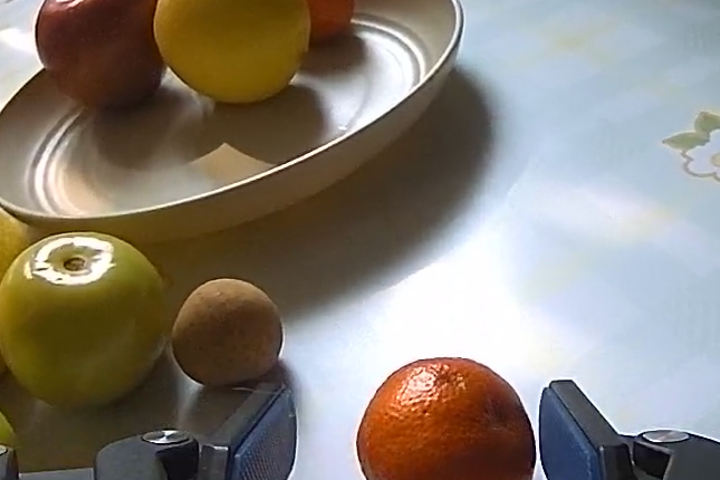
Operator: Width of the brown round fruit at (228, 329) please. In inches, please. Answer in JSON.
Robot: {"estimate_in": 1.1}
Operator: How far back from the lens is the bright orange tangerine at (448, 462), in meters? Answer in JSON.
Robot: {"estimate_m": 0.131}
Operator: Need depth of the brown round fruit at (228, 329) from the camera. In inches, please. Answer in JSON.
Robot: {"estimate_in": 7.9}
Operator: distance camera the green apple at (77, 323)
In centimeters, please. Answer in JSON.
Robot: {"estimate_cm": 19.1}
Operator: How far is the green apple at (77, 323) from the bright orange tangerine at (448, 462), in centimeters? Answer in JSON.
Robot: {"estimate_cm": 10.7}
